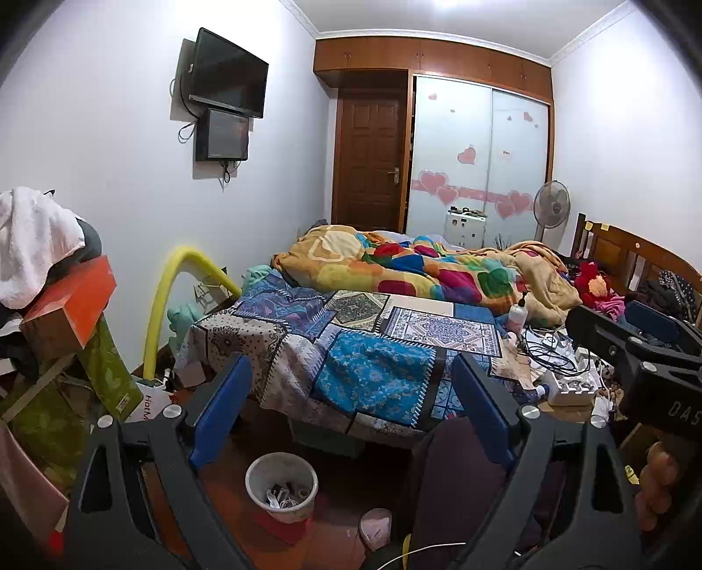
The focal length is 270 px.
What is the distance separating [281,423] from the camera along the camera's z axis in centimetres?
91.3

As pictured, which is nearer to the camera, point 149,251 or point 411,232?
point 149,251

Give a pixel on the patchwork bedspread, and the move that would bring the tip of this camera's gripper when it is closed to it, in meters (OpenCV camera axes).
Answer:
[372,350], offset (0.050, 0.128, 0.506)

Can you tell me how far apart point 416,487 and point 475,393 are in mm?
384

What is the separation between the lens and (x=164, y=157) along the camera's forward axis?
93.2 cm

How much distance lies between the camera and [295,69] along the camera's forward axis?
72.63 inches

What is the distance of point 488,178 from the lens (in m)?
2.26

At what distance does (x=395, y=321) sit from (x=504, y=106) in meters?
2.63

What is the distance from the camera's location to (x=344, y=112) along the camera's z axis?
286.4cm

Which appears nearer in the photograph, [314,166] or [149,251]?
[149,251]

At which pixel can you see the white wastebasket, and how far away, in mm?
(281, 486), 632 mm

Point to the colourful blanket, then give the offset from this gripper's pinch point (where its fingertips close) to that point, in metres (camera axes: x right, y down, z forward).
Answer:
(421, 271), offset (0.273, -0.081, 0.897)

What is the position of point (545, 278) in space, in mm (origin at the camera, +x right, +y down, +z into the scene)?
(844, -23, 956)

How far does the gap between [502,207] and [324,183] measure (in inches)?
83.53

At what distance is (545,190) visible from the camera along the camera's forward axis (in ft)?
5.65

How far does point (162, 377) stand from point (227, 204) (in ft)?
3.55

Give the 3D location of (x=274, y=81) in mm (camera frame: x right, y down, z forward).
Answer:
(-606, -1591, 1614)

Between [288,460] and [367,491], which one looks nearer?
[288,460]

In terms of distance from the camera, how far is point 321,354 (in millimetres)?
623

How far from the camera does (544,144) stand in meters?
1.97
